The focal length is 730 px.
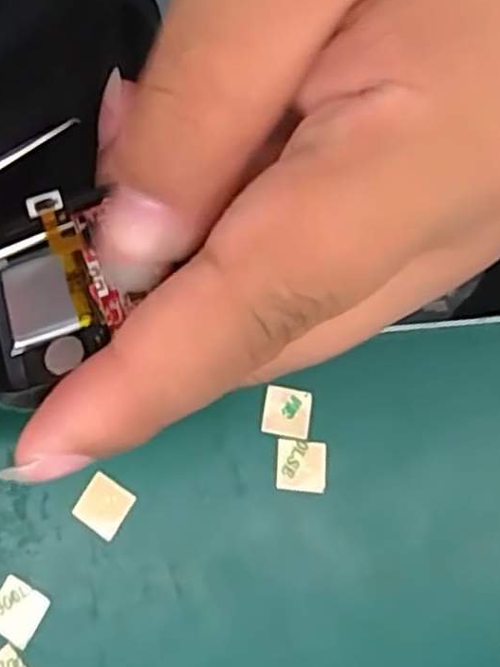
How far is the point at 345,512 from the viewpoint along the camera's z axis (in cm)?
25.1

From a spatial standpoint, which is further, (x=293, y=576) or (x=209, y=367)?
(x=293, y=576)

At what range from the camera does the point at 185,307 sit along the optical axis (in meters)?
0.107

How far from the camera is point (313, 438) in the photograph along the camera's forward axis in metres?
0.254

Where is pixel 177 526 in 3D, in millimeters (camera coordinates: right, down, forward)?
(-24, 58, 246)

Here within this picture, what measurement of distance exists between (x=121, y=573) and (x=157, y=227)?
152 millimetres

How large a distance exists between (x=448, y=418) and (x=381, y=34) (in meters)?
0.173

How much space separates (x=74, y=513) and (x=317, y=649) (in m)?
0.083

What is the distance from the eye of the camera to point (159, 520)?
9.70 inches

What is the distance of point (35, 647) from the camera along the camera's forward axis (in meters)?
0.238

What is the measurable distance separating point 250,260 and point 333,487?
160mm

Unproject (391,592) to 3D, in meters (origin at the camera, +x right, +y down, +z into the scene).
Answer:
(0.041, 0.075, 0.248)

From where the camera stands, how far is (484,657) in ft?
0.815

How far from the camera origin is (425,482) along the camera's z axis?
0.255 m

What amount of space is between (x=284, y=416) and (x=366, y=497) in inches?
1.39

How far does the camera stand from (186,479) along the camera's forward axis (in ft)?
0.818

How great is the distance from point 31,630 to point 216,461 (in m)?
0.075

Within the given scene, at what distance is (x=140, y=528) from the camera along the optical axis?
9.66 inches

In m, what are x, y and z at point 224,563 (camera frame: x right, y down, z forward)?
(-0.010, 0.068, 0.245)
